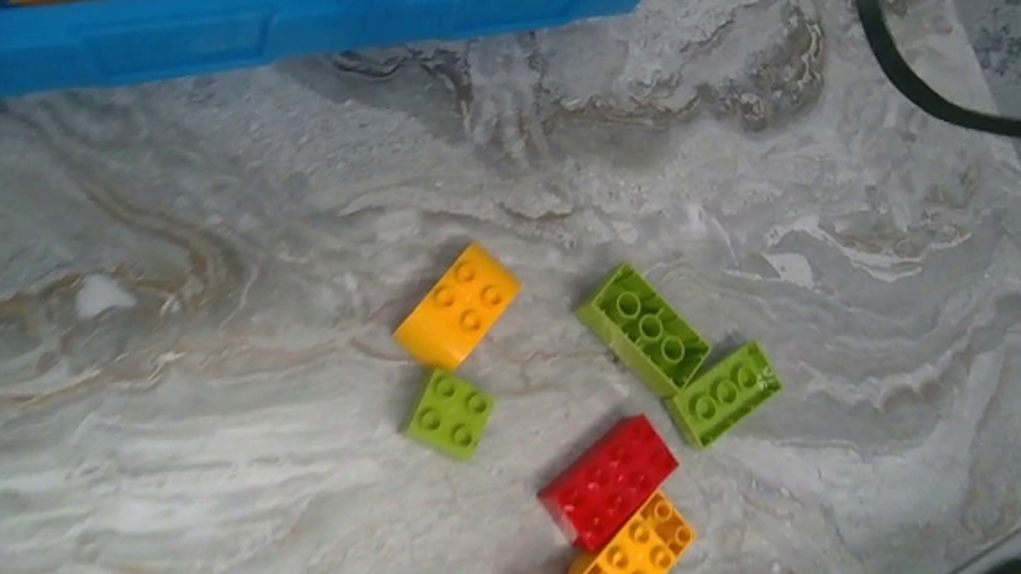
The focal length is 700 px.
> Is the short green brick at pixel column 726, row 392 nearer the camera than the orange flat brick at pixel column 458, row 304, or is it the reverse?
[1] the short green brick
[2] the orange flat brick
2
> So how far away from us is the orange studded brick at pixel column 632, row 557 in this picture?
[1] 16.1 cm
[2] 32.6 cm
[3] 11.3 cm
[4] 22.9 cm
2
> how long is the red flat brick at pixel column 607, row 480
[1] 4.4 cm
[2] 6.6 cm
2
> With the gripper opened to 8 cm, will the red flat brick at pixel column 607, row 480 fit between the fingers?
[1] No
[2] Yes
2
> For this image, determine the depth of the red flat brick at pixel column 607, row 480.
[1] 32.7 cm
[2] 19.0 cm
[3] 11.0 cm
1
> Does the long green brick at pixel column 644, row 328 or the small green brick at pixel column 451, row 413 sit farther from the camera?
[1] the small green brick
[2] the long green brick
2
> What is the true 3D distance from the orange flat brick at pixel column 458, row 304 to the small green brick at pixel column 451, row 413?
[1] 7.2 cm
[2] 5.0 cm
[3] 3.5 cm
2
